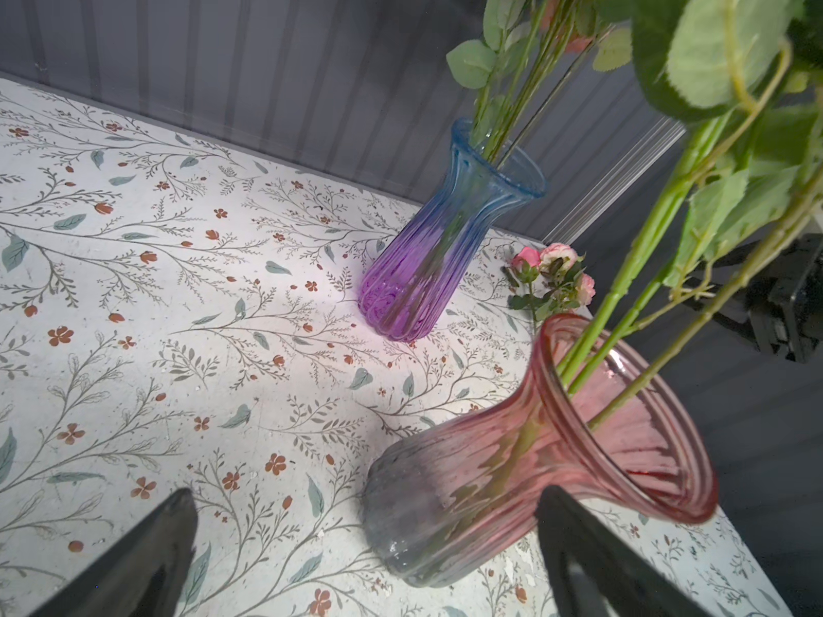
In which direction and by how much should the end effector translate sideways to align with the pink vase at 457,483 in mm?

right: 58 mm

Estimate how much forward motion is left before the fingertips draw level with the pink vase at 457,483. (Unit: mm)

84 mm

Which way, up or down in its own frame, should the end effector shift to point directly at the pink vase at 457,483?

down

